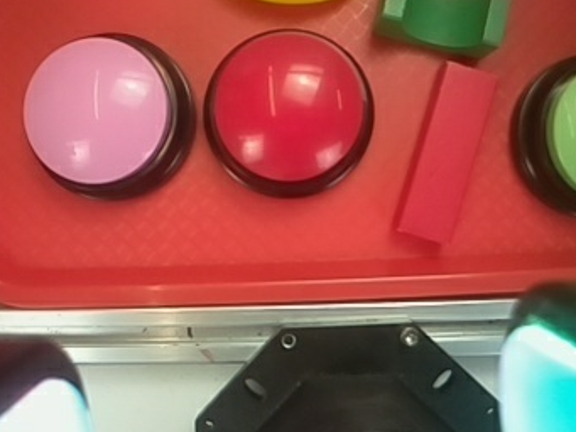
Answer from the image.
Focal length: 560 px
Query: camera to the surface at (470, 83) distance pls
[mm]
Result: 286 mm
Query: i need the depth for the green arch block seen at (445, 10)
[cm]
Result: 28 cm
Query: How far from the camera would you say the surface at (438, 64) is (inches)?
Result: 12 in
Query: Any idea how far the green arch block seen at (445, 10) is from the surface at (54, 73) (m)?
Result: 0.20 m
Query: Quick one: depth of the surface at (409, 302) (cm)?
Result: 30 cm
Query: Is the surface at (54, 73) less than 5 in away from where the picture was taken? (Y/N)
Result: N
